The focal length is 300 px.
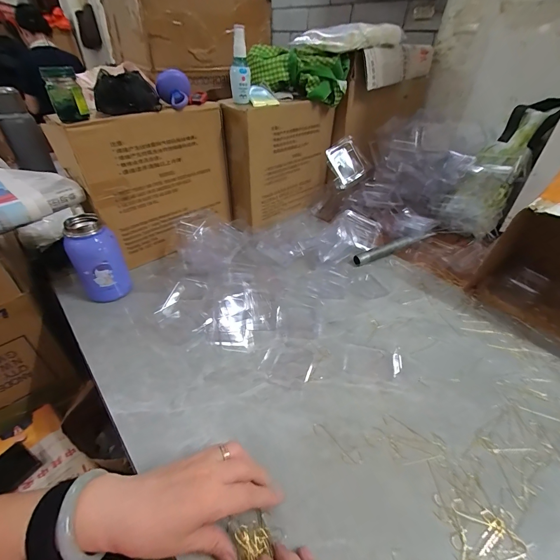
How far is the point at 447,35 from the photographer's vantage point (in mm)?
805

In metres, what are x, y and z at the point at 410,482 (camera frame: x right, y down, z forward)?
(0.141, 0.219, 0.321)

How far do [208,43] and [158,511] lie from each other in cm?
86.0

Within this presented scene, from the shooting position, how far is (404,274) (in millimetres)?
623

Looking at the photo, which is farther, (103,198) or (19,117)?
(19,117)

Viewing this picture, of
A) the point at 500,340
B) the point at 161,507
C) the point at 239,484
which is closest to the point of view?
the point at 161,507

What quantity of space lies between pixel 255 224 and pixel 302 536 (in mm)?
574

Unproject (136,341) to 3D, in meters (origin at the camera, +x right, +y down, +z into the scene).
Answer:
(-0.226, 0.096, 0.467)

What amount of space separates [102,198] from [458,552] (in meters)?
0.662

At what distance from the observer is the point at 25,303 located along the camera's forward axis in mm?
573

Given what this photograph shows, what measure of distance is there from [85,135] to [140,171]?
0.099 metres

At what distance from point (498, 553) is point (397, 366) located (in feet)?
0.698

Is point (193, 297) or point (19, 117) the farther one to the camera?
point (19, 117)

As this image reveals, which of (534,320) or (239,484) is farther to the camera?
(534,320)

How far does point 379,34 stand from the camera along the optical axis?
629 millimetres

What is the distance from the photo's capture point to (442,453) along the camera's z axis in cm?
34.4

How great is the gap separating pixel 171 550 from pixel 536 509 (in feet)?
1.182

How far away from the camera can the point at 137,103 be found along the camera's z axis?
0.508 m

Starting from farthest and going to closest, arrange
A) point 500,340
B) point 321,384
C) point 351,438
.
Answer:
point 500,340 > point 321,384 > point 351,438

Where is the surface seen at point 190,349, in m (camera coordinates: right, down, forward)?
(-0.137, 0.106, 0.454)

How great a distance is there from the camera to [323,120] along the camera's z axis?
0.715 metres

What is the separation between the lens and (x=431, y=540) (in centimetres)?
28.3

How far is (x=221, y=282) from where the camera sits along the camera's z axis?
1.834ft
